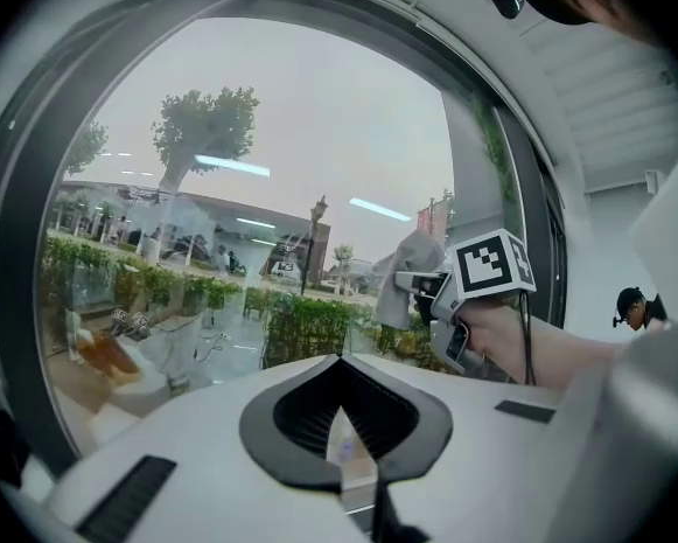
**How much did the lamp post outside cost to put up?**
I can't tell from the photo what the lamp post cost.

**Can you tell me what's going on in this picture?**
In a fisheye view from a gripper device, someone's arm reaches out with another gripper holding a grey cloth against a large window, with hedges, trees and a street beyond it.

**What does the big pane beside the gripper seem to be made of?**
It seems to be made of clear glass, since it shows the outdoors and reflects the lights inside.

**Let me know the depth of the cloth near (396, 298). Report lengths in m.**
roughly 0.293 meters

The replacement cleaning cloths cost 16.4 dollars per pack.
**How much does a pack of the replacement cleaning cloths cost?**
A pack costs 16.4 dollars.

